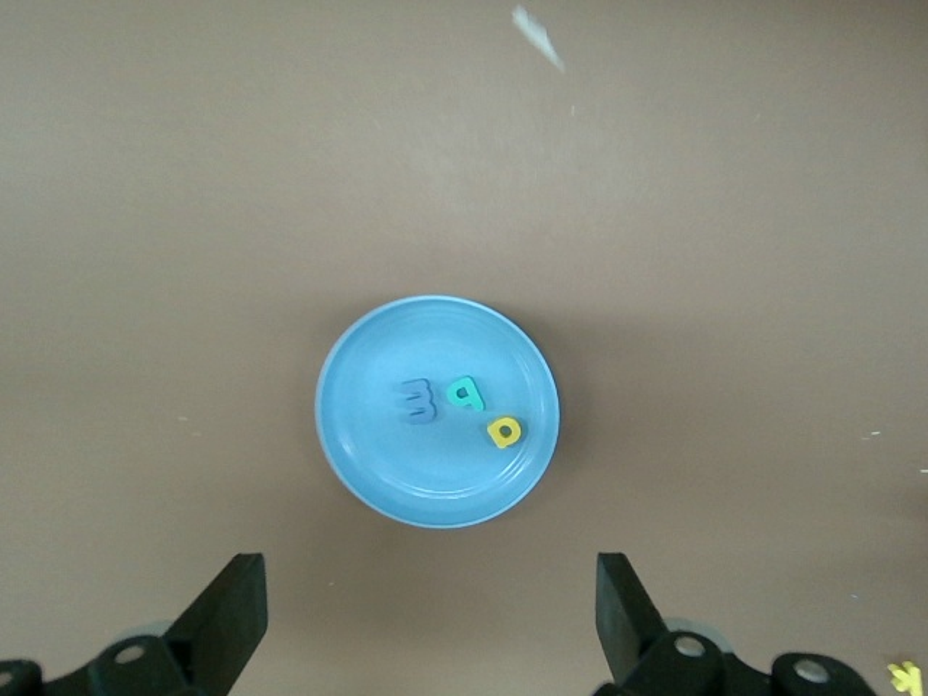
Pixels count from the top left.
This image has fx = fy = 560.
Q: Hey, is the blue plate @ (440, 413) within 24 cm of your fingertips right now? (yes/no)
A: No
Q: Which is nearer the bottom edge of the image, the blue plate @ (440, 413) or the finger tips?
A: The finger tips
